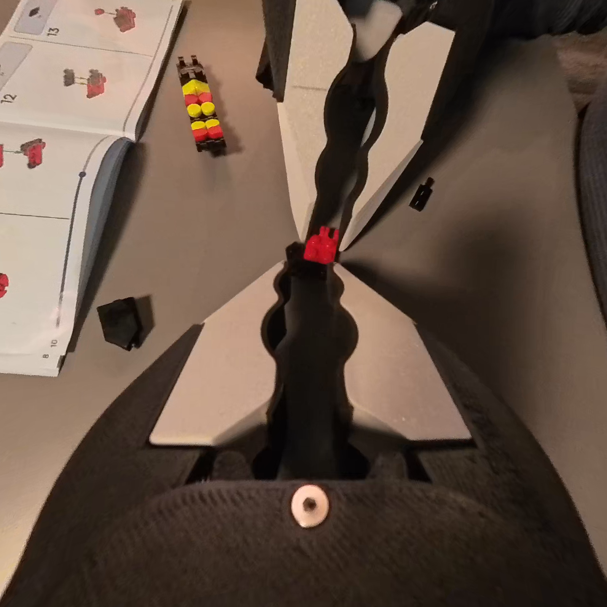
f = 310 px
Question: From the camera, how far is point (27, 207)?
(A) 14.7 centimetres (B) 7.9 centimetres
Answer: (A) 14.7 centimetres

Question: Depth of point (427, 53) from the viewer?
(A) 21.0 centimetres (B) 59.4 centimetres (C) 35.3 centimetres (D) 12.5 centimetres
Answer: (D) 12.5 centimetres

Question: Tell me if point (300, 104) is beyond 9.1 centimetres from the camera.
(A) No (B) Yes
Answer: (B) Yes

Question: Of the two, point (178, 51) and point (401, 118), which one is farther back?
(A) point (401, 118) (B) point (178, 51)
Answer: (B) point (178, 51)

Question: Point (332, 53) to point (380, 86), how far?
(A) 2.5 centimetres (B) 4.5 centimetres
Answer: (A) 2.5 centimetres

Question: Give the depth of point (380, 86) relative to the camera.
(A) 63.0 centimetres (B) 22.4 centimetres (C) 37.6 centimetres (D) 13.4 centimetres
Answer: (D) 13.4 centimetres

Question: How long would a straight line from point (27, 207) to point (401, 118) be?
(A) 8.6 centimetres (B) 17.7 centimetres
Answer: (B) 17.7 centimetres

